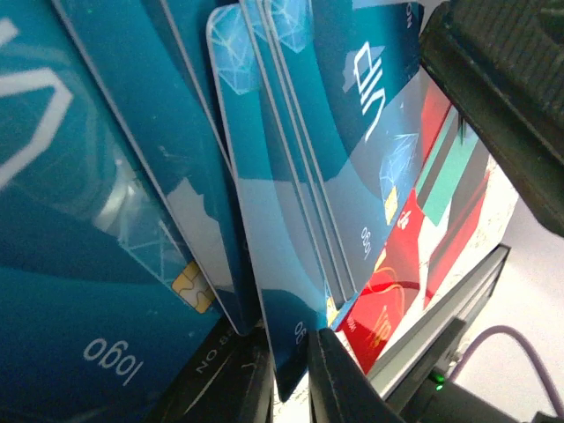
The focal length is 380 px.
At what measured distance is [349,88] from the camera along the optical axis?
79 mm

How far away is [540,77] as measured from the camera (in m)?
0.07

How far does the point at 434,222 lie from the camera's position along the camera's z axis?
180mm

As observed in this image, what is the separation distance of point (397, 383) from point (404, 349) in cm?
2.3

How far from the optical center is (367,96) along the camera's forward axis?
3.38 inches

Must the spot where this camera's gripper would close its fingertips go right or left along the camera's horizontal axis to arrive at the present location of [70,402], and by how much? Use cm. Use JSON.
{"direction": "left", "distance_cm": 3.3}

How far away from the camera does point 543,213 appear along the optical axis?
11.5 centimetres

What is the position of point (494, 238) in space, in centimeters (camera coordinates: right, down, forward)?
(20.7, 2.6, 36.7)

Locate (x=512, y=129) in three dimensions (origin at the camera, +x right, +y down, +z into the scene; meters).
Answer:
(0.062, -0.022, 0.101)

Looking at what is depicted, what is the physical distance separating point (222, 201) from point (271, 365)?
0.03 meters

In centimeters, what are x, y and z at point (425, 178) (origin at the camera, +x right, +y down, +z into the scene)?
(5.5, -1.3, 14.6)

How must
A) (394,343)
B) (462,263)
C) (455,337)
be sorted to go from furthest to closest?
(455,337), (462,263), (394,343)

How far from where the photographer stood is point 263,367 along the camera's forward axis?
2.77 inches

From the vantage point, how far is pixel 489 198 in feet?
0.89

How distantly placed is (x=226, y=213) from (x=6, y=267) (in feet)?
0.10

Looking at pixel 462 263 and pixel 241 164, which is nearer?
pixel 241 164

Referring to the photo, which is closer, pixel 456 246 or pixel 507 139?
pixel 507 139

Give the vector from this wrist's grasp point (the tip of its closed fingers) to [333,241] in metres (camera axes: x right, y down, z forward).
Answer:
(0.009, -0.027, -0.005)

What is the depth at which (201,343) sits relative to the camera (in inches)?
2.81

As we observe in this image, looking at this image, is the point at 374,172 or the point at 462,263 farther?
the point at 462,263

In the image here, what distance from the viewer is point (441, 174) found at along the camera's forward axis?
161 mm

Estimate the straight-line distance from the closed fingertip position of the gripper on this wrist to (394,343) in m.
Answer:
0.13

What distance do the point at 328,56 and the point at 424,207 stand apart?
104mm

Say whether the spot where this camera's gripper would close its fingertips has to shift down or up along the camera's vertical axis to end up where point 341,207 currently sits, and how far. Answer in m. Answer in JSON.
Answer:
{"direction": "up", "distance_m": 0.035}

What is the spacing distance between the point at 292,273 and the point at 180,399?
3.2cm

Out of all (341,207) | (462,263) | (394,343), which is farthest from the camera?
(462,263)
